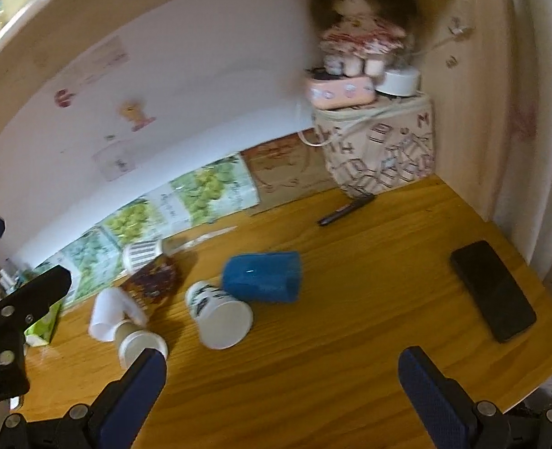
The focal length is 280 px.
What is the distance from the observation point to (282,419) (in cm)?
26.6

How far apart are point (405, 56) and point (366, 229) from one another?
11.89 inches

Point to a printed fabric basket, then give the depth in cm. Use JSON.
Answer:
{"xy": [384, 148], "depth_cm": 42.9}

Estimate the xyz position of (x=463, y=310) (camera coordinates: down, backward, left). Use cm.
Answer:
(10.3, -29.0, -24.2)

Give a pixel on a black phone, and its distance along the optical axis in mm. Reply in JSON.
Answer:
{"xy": [491, 290], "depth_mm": 282}

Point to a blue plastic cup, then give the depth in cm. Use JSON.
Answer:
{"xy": [262, 277], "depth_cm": 36.3}

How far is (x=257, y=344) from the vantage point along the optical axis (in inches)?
13.74

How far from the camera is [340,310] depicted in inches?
13.78

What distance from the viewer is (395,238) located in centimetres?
40.5

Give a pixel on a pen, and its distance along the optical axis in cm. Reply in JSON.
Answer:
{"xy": [346, 210], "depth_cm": 46.6}

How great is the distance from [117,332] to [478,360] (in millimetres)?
522

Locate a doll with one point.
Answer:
[362,26]

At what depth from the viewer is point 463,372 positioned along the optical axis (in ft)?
0.774

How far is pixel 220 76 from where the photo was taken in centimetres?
43.7

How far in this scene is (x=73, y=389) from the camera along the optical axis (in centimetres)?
37.2

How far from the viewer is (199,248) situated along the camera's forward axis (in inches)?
20.77

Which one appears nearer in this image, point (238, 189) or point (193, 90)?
point (193, 90)

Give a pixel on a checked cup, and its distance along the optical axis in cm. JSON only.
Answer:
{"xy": [142, 254], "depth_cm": 48.3}

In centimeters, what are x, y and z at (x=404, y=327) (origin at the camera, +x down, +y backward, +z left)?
(12.4, -30.4, -16.1)

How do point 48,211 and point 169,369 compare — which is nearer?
point 169,369

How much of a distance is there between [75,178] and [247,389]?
0.521 m

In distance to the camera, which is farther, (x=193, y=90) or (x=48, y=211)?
(x=48, y=211)

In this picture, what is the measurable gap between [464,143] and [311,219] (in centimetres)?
29.9
